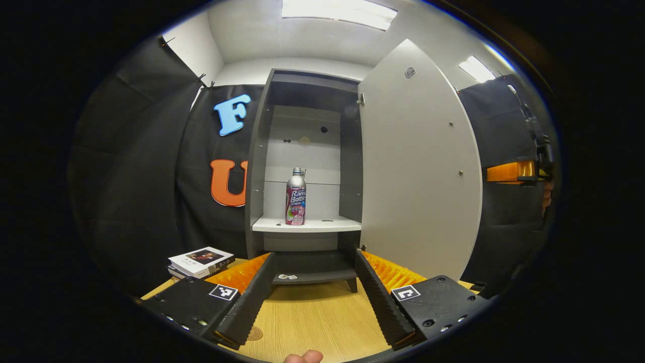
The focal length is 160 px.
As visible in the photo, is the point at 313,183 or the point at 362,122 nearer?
the point at 362,122

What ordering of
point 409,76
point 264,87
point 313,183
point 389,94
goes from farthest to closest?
point 313,183 → point 264,87 → point 389,94 → point 409,76

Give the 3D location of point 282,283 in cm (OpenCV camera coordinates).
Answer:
(-11.3, 34.5, 38.5)

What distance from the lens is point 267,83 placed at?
17.19 inches

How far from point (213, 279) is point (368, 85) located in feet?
2.19

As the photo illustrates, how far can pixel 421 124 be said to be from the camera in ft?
0.90

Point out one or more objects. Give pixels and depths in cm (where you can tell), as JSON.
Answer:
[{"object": "cabinet", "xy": [308, 167], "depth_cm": 72.7}, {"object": "round coaster", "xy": [253, 333]}, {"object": "wooden table", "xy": [312, 317]}, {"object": "bottle", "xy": [296, 197], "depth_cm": 47.2}]

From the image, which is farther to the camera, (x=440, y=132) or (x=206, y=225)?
(x=206, y=225)

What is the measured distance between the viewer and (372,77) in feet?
1.44

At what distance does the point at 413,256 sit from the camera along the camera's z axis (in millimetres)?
263

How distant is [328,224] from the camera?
491 millimetres

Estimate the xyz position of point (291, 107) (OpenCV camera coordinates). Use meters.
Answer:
(-0.147, -0.434, 0.742)

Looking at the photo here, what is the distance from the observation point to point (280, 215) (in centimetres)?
67.6

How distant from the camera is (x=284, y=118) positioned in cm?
73.1

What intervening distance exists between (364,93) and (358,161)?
30.1 centimetres

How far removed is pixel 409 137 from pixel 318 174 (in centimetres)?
47.8

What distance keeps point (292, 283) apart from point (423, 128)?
57.2 cm

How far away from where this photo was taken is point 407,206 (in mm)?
313
